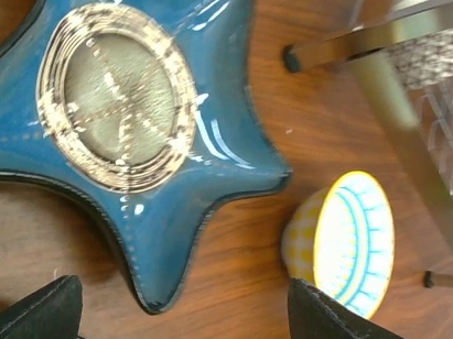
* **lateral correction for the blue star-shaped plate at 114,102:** Left
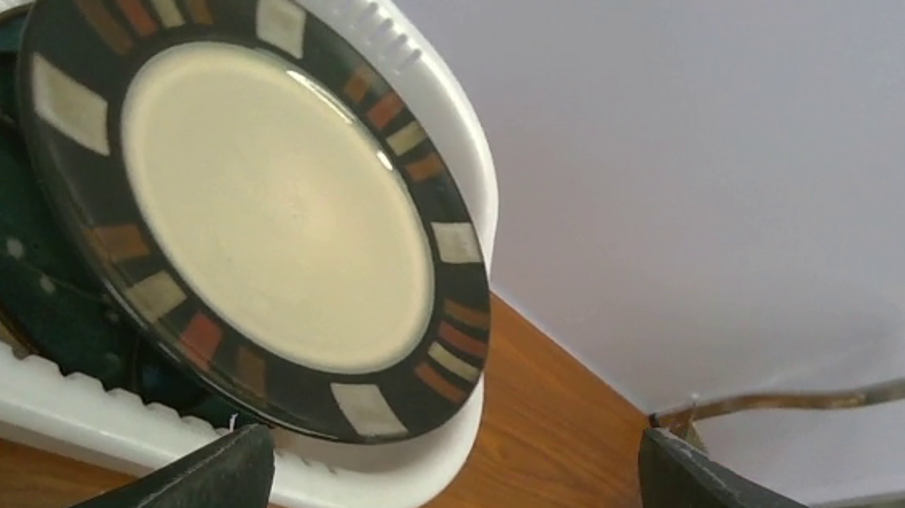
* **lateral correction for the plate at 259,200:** Left
